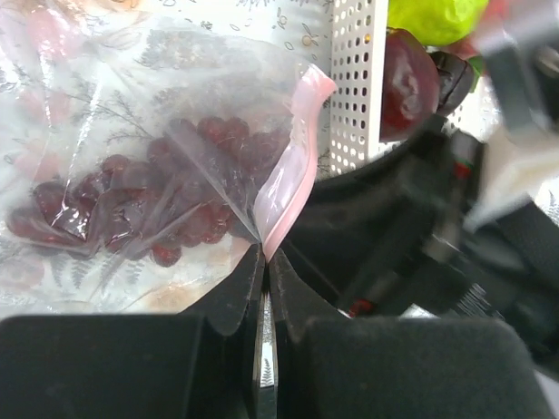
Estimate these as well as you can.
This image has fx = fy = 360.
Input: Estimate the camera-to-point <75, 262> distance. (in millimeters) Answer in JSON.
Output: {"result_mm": 260}
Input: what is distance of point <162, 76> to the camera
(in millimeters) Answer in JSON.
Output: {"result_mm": 254}
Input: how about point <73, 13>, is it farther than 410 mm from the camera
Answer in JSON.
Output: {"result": false}
